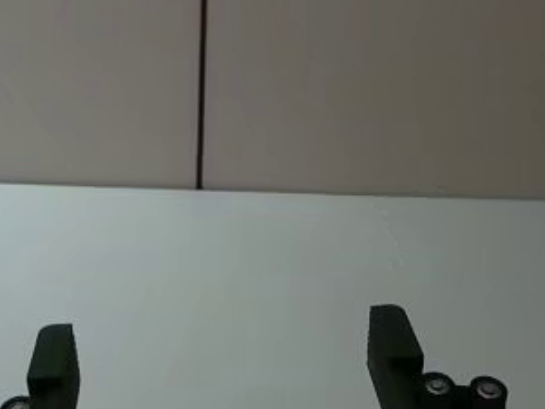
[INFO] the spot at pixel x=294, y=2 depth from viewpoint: 43.0cm
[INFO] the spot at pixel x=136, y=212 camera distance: 48.6cm
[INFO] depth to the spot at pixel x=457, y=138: 50.0cm
